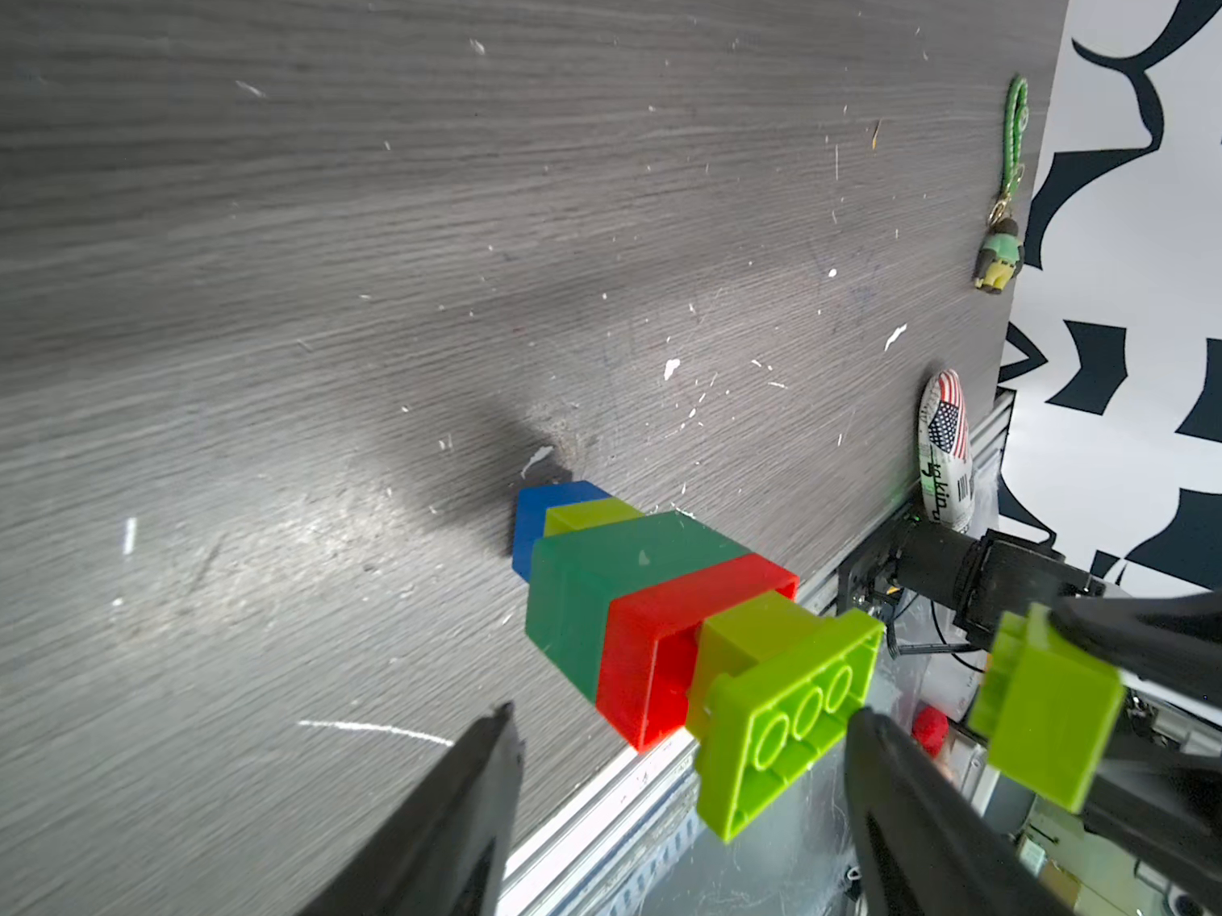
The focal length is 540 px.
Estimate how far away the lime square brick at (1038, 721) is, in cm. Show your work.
Actual span: about 3.2 cm
Endpoints: (1016, 780), (1069, 644)
Span in pixels = sqrt((1069 - 1016)^2 + (780 - 644)^2) = 146 px
Depth = focal length * actual span / span in pixels = 540 * 3.2 / 146 = 11.8 cm
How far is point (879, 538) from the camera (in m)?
0.47
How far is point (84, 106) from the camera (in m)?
0.11
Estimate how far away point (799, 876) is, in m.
0.57
